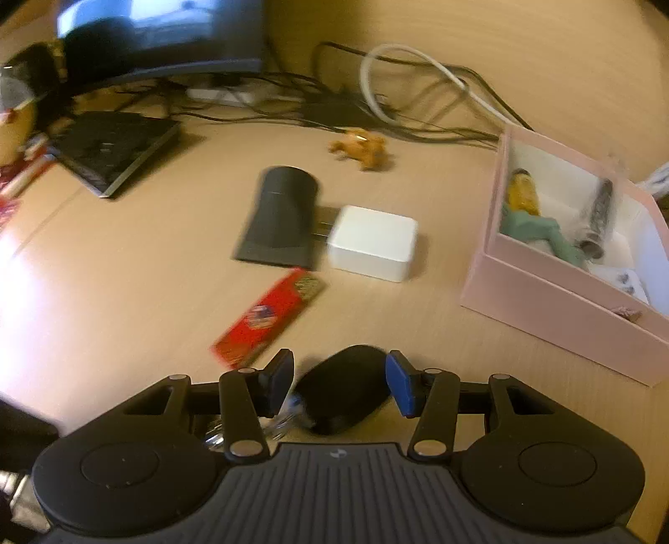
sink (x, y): Sink not visible
camera range to the point at [578, 239]: 21.2 centimeters
black oval fob (x, y): [341, 386]
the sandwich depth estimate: Sandwich not visible
the point at [427, 42] camera depth: 28.1 centimeters
camera-to-pink box at [564, 275] distance: 13.5 centimeters
